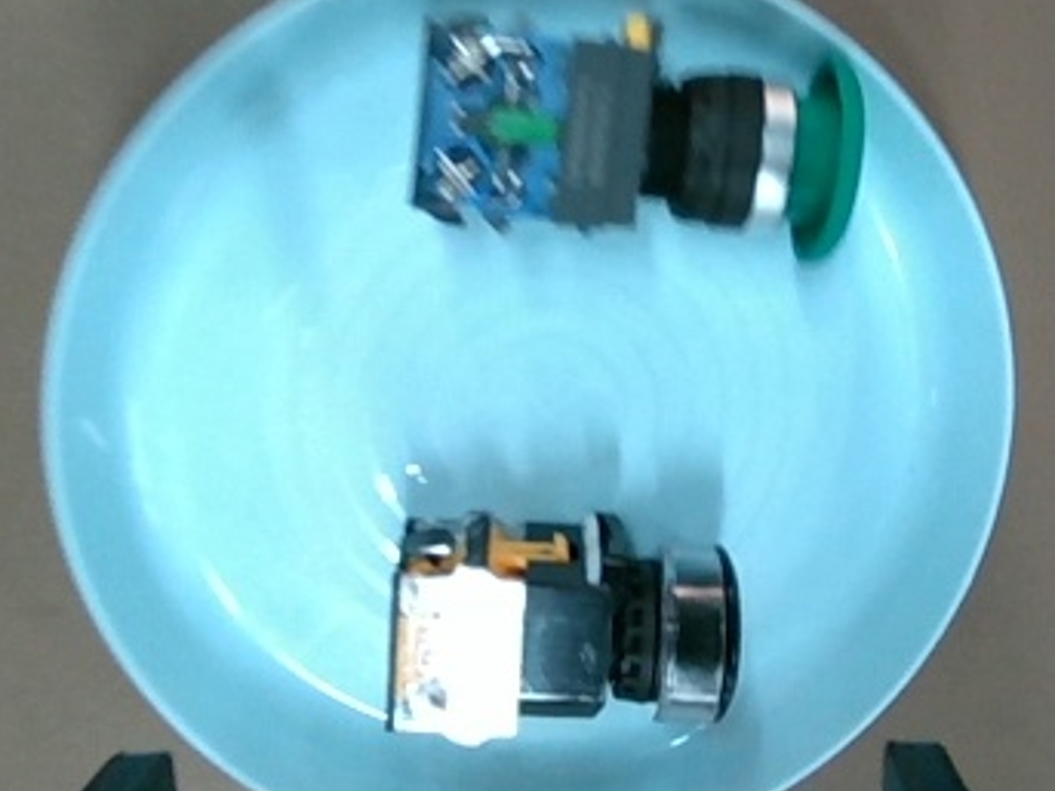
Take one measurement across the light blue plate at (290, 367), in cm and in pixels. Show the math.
Physical size ≈ 18.4 cm
Opposite edges: (44, 397), (1010, 397)
Size in pixels = 1010 - 44 = 966 px
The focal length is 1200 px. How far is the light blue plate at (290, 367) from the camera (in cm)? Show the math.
Distance = focal length · physical size / size in pixels = 1200 · 18.4 / 966 = 22.9 cm
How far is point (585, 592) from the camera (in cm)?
22.6
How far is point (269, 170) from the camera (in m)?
0.228
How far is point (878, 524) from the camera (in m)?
0.259
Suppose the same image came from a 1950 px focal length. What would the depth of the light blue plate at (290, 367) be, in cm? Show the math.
Distance = focal length · physical size / size in pixels = 1950 · 18.4 / 966 = 37.1 cm
